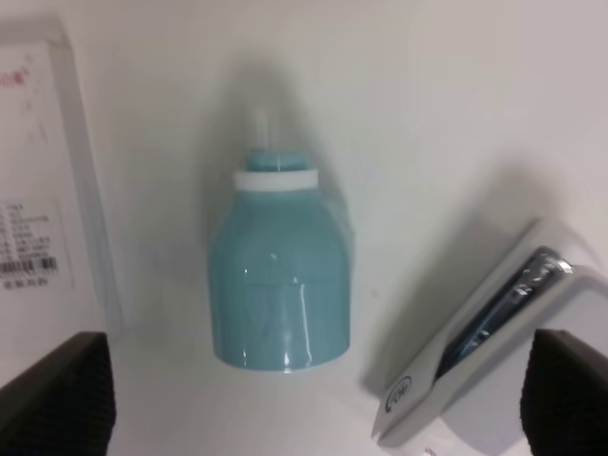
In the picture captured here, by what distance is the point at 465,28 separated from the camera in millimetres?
278

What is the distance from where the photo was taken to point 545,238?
0.941ft

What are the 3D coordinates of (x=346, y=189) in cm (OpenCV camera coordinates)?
(2.2, -2.0, 29.8)

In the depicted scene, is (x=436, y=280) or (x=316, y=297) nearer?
(x=316, y=297)

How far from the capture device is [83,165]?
0.977 feet

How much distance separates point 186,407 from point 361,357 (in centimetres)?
10.1

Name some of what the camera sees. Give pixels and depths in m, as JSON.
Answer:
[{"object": "pencil sharpener", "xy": [277, 286], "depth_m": 0.219}, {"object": "stapler", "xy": [499, 363], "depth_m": 0.241}]

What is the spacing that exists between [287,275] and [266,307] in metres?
0.015

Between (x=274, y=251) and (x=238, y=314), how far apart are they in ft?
0.097

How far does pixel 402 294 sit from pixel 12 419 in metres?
0.240

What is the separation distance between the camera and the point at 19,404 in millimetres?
88

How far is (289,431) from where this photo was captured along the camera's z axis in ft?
1.060

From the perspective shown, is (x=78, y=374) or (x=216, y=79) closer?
(x=78, y=374)

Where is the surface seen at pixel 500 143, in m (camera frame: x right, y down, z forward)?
(0.096, -0.041, 0.287)

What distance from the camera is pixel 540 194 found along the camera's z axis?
0.291 m

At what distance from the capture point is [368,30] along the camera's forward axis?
0.922 ft

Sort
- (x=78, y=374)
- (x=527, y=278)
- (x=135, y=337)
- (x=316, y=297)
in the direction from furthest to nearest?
(x=135, y=337), (x=527, y=278), (x=316, y=297), (x=78, y=374)

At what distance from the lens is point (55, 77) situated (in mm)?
286
